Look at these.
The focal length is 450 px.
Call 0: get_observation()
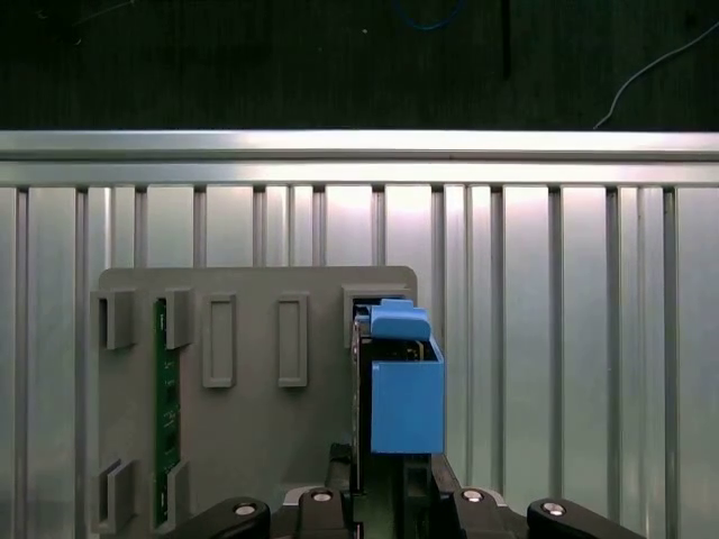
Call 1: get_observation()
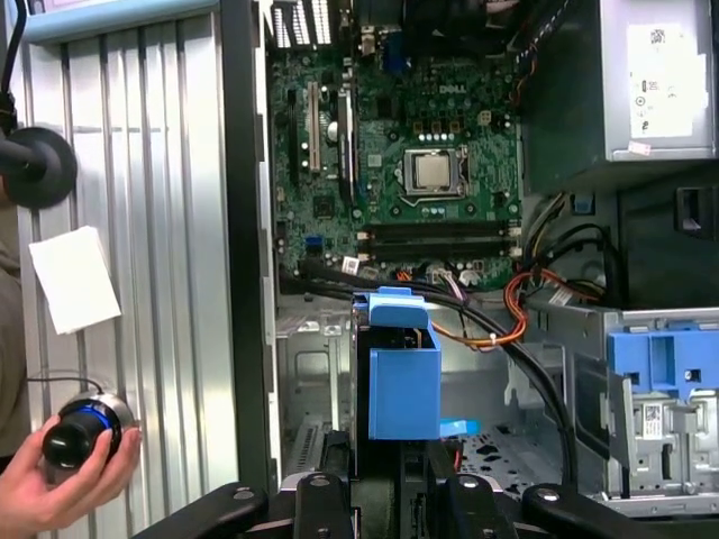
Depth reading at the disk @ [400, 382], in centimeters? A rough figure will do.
12 centimetres
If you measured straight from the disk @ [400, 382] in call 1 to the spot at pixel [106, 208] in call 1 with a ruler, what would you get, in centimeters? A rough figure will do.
44 centimetres
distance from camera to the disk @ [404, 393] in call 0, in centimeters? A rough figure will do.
12 centimetres
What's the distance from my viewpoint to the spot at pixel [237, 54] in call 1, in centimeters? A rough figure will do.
29 centimetres
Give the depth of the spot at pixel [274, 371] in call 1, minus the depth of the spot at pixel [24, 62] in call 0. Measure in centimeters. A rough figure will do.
-80 centimetres
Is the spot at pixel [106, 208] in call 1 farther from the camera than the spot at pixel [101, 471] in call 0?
Yes
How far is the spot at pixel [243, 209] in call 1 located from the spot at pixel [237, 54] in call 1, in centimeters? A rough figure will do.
10 centimetres
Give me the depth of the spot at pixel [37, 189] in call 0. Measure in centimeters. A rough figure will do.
29 centimetres
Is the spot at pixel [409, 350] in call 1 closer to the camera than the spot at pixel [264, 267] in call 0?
Yes
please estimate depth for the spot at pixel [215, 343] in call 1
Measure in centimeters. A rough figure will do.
46 centimetres
